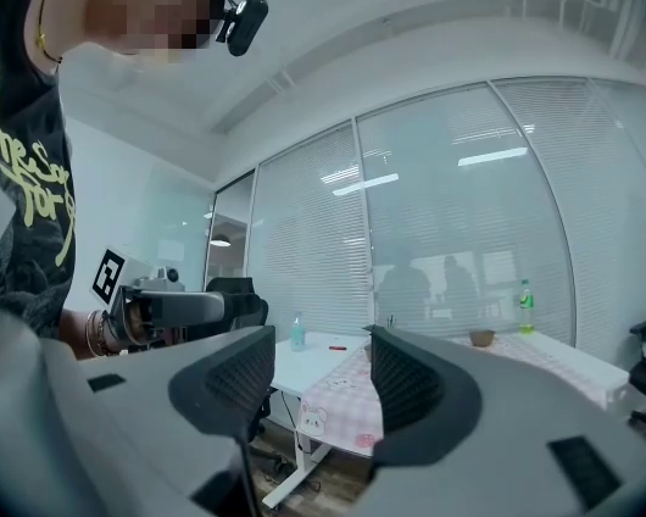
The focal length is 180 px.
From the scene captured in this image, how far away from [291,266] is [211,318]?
1.178 m

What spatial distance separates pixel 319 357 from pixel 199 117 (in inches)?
133.23

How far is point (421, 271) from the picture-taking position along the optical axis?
2.918ft

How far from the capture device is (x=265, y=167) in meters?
1.669

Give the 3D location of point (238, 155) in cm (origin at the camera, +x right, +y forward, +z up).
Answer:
(-110.2, 202.0, 131.2)

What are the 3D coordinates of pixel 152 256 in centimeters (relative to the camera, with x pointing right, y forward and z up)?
(-172.9, 147.6, -2.1)

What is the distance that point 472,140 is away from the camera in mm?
765

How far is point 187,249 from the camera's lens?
1.829m

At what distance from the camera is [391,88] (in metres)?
1.051

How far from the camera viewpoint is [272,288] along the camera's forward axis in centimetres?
136.7

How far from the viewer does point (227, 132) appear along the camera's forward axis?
2406 millimetres

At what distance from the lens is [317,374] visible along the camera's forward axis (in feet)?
1.773

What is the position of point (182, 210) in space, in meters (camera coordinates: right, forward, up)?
(-1.661, 1.796, 0.534)

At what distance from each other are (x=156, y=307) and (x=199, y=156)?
287.5cm

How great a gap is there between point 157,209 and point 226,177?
920mm

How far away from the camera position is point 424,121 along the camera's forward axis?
3.045 feet

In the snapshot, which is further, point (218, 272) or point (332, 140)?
point (218, 272)

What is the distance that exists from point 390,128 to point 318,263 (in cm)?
107.1

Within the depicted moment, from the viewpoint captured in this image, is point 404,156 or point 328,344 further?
point 404,156

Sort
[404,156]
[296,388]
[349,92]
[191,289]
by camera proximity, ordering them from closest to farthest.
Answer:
1. [296,388]
2. [404,156]
3. [349,92]
4. [191,289]

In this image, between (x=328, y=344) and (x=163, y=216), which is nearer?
(x=328, y=344)

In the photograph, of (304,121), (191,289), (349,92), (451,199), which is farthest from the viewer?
(191,289)

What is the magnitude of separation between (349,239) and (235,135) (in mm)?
2484
